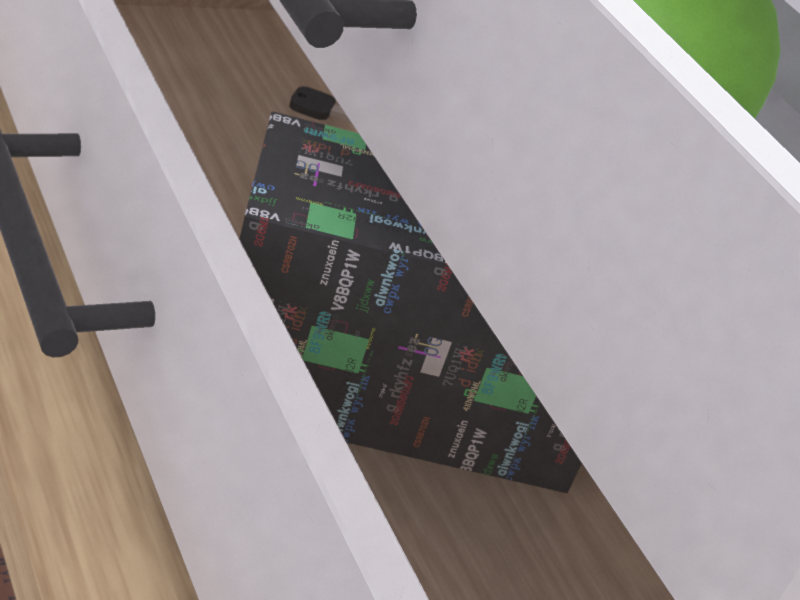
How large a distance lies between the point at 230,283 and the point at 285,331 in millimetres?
22

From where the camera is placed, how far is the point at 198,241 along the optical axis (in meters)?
0.378

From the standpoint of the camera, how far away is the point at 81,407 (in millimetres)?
460

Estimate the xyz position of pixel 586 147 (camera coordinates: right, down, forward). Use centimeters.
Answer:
(4.2, -3.5, 31.6)

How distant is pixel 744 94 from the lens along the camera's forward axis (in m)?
0.406

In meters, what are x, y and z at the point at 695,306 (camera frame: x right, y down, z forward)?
(0.061, 0.001, 0.286)

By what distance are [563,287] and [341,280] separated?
0.109 metres

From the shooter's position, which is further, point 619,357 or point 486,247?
point 486,247

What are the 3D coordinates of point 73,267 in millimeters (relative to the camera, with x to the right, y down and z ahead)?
(-116, -12, 494)

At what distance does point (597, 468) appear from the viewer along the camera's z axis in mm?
320

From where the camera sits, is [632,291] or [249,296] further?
[249,296]

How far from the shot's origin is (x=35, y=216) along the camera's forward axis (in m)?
0.534

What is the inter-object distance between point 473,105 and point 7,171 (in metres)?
0.170

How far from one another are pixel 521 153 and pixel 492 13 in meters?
0.037

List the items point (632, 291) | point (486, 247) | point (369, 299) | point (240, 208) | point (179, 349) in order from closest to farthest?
point (632, 291)
point (486, 247)
point (179, 349)
point (369, 299)
point (240, 208)

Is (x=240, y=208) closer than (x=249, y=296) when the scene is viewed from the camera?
No

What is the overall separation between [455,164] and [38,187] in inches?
9.43

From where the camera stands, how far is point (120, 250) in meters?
0.442

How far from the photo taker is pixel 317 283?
0.422 metres

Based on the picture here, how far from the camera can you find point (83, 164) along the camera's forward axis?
0.474 meters

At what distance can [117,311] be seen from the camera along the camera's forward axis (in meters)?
0.410

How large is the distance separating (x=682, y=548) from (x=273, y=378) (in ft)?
0.352

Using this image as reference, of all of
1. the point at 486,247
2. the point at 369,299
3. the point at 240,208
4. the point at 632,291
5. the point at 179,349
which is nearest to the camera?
the point at 632,291
